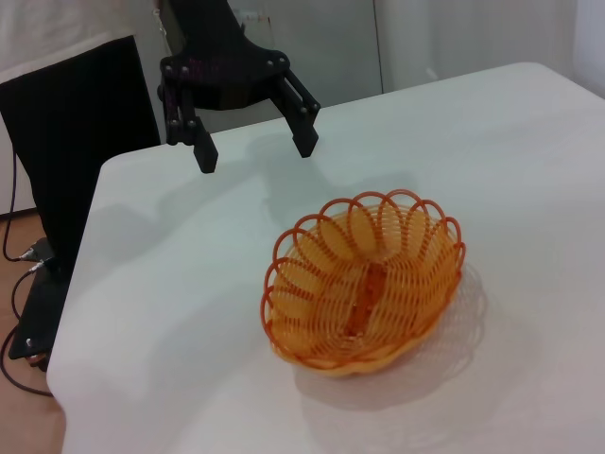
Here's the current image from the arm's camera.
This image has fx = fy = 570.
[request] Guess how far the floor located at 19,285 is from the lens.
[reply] 73.0 inches.
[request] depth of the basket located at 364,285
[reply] 18.0 inches.
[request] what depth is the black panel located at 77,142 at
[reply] 48.1 inches.
